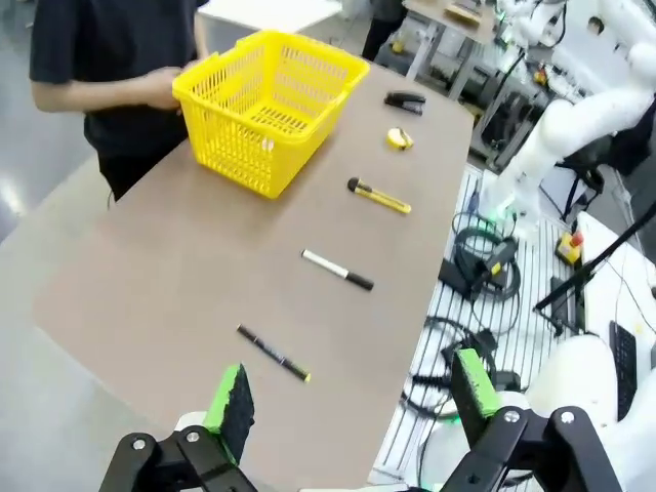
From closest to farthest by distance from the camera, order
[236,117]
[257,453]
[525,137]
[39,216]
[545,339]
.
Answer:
[257,453]
[236,117]
[545,339]
[39,216]
[525,137]

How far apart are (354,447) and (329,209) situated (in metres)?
0.437

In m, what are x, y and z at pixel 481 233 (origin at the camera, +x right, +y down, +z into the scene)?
(0.443, -0.045, 0.997)

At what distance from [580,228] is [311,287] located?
1.021 meters

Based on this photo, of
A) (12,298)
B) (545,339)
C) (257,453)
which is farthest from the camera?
(12,298)

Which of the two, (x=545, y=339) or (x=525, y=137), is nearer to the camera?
(x=545, y=339)

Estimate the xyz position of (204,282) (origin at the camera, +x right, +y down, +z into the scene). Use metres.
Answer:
(-0.196, 0.054, 0.574)

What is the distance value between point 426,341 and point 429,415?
0.166 metres

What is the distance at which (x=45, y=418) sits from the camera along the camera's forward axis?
103.0cm

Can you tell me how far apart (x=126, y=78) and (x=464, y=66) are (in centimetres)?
214.8

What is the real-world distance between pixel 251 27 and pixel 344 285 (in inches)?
42.96

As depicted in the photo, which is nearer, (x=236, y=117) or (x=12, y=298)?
(x=236, y=117)

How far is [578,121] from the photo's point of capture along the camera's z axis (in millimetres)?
746

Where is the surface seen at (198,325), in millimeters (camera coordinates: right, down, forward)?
(-194, 116, 532)

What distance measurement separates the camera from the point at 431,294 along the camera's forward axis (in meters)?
0.665

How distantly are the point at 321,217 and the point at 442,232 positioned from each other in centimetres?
26.5

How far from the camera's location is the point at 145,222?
23.81 inches

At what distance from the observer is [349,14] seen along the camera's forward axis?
366.7 centimetres

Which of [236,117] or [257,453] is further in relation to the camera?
[236,117]

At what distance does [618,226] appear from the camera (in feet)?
9.141

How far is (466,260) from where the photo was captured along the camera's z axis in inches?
35.89

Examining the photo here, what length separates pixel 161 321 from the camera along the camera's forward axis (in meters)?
0.520

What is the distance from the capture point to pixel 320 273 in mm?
636
